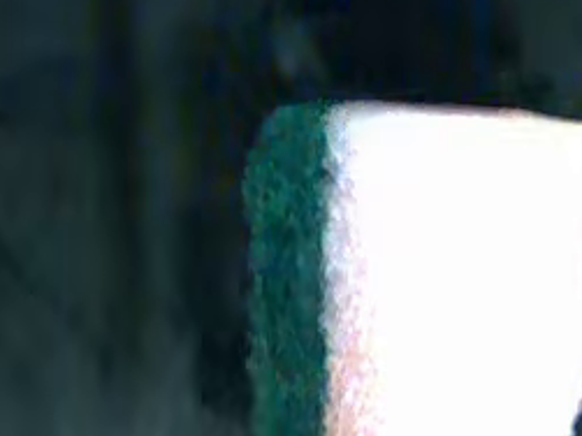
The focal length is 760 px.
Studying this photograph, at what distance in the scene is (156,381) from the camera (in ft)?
0.42

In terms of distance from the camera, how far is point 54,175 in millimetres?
124

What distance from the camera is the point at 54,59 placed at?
12.2cm

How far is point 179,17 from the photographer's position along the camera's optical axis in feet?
0.39

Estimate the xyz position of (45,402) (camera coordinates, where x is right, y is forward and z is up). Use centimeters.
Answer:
(-4.2, 13.3, -3.2)

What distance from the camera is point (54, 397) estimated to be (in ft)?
0.43

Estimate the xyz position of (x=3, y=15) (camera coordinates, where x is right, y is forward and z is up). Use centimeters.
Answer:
(-4.4, 12.3, 3.1)

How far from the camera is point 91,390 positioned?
5.15 inches

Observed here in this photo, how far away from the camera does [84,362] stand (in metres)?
0.13

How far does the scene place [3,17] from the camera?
0.403 feet

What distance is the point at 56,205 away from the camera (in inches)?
4.92
